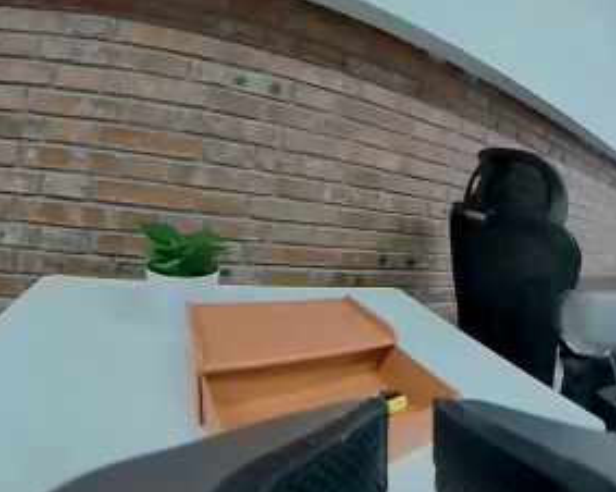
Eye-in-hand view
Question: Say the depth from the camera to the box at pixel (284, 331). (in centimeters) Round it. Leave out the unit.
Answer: 41

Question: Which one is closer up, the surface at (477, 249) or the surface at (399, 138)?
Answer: surface at (477, 249)

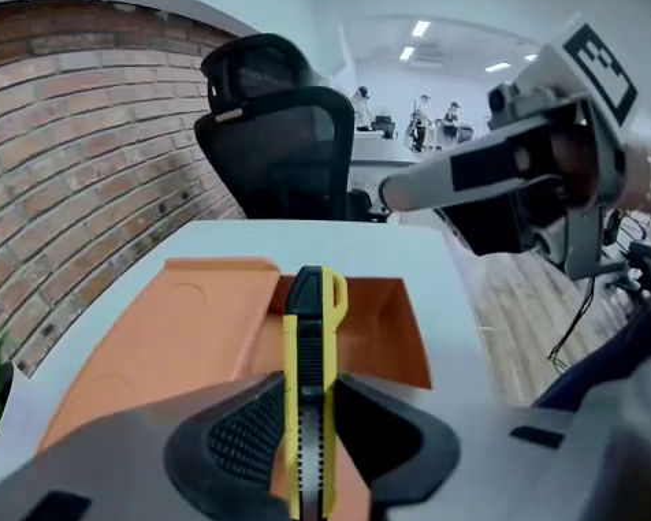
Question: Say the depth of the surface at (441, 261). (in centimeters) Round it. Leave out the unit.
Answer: 30

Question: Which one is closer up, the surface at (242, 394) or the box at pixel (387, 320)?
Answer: surface at (242, 394)

